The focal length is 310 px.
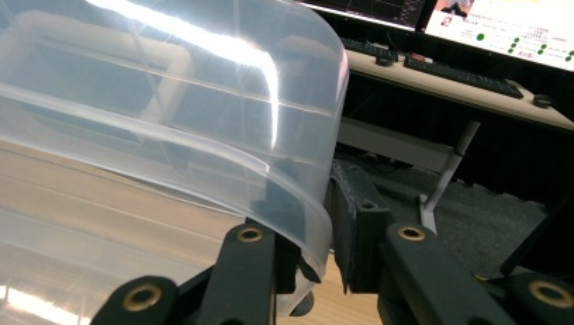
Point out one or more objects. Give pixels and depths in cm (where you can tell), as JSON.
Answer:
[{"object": "clear plastic lid", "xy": [165, 114]}, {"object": "keyboard", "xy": [457, 71], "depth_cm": 125.3}]

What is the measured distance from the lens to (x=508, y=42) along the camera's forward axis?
1.228 metres

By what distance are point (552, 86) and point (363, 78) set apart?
125.0cm

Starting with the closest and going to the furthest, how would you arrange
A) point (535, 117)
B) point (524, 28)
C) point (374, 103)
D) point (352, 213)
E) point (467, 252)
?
point (352, 213) < point (535, 117) < point (524, 28) < point (467, 252) < point (374, 103)

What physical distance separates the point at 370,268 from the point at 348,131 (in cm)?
156.6

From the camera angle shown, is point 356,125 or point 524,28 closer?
point 524,28

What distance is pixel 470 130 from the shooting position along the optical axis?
139.2 cm

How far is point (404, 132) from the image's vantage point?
1.664 m

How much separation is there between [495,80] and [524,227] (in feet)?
3.240

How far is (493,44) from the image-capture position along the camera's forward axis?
4.094 ft

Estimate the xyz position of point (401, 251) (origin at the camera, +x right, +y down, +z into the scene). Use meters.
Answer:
(0.024, 0.018, 0.063)

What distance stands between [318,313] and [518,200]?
7.172 ft

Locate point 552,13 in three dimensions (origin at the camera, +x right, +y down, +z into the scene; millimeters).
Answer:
(995, -560, 1142)

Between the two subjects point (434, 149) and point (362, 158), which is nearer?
point (434, 149)

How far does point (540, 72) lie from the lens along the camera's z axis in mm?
1485

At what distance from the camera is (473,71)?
4.587 ft

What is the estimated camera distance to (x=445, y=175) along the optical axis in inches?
59.80

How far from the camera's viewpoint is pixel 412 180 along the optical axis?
1918 millimetres
